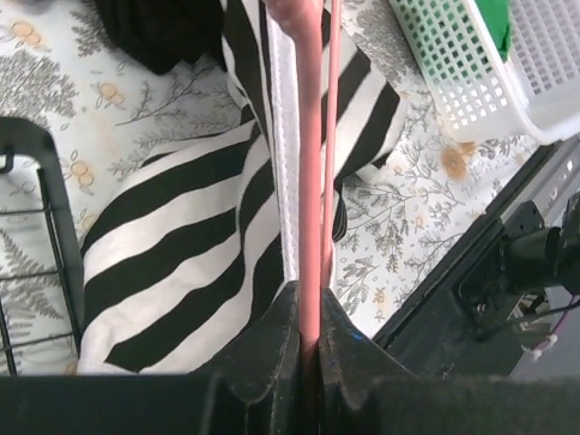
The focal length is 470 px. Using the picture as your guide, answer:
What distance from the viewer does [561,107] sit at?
56.6 cm

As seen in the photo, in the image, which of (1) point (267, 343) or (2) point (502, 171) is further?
(2) point (502, 171)

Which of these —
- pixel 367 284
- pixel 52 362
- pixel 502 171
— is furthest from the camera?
pixel 502 171

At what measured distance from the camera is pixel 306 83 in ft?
0.284

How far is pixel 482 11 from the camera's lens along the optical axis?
1.696 feet

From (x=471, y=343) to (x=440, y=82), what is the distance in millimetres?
270

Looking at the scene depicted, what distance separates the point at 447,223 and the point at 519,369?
17.9 centimetres

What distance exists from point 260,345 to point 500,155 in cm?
55.0

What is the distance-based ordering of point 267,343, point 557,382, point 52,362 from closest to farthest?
point 557,382, point 267,343, point 52,362

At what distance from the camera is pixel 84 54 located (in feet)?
1.075

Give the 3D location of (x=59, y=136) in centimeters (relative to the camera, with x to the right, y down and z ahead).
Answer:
(-14.6, -5.1, 30.5)

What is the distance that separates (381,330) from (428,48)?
0.951 ft

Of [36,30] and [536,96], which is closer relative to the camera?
[36,30]

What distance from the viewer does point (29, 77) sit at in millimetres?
306

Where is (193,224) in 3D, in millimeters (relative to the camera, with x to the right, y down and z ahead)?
(-62, 5, 309)

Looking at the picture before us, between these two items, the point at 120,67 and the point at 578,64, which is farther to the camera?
the point at 578,64

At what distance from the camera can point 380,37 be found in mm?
497

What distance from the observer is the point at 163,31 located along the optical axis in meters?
0.325

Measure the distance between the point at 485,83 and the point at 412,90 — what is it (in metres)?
0.088

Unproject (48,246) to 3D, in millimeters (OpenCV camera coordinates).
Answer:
(-144, 17, 286)

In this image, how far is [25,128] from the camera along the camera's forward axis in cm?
23.5

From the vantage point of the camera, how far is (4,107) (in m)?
0.294

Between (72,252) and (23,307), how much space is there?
5.7 cm
